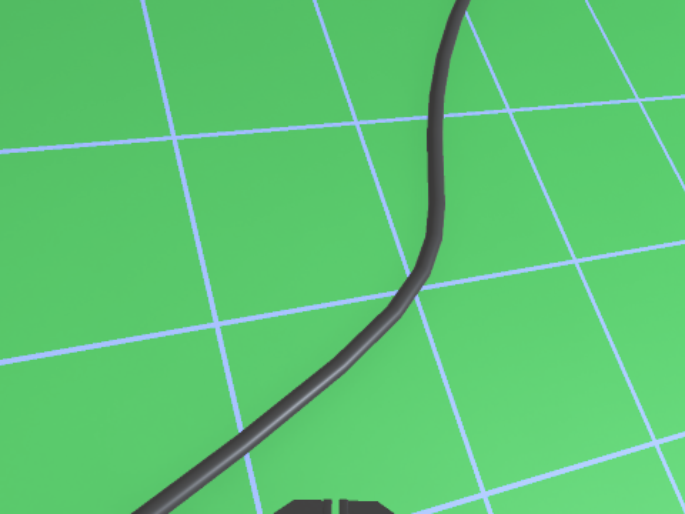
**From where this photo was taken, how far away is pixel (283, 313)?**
5.3 inches

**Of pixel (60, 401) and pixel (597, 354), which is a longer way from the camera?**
pixel (597, 354)

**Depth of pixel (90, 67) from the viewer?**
5.7 inches

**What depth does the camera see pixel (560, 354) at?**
5.8 inches

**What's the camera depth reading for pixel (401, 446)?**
5.1 inches

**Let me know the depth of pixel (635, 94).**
7.5 inches

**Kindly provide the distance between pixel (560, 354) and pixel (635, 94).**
3.3 inches

